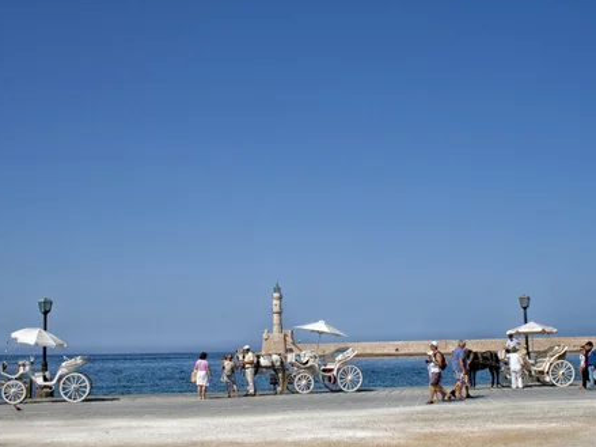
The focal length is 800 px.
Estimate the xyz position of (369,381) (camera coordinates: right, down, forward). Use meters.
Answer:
(4.77, 10.46, 53.19)

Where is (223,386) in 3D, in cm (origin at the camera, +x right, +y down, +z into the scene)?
(-425, 928, 4533)

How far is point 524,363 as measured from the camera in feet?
86.9

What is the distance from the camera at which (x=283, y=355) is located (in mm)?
25923

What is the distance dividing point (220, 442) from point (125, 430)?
2920 mm

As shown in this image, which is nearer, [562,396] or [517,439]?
[517,439]

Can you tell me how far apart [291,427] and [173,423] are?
2.88m

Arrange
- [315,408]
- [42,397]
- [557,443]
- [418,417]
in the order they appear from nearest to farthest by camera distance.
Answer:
[557,443]
[418,417]
[315,408]
[42,397]

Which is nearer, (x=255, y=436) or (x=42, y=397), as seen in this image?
(x=255, y=436)

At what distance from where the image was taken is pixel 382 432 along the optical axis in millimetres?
13940

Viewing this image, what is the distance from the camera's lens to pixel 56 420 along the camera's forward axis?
57.3 feet

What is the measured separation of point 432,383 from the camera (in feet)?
67.2

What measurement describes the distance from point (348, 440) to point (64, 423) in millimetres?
6984

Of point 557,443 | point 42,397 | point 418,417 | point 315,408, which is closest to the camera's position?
point 557,443

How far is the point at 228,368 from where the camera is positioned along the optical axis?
25.4 m

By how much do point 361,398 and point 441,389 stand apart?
2524mm

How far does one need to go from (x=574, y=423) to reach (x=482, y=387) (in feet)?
40.6

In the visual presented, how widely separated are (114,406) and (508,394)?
10940 millimetres

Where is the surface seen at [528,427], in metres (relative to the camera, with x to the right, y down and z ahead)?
(4.07, 3.60, 14.23)

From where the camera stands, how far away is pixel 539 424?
14.6m

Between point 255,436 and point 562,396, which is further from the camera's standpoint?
point 562,396

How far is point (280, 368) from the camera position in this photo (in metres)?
25.9

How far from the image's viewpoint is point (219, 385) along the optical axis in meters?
48.1
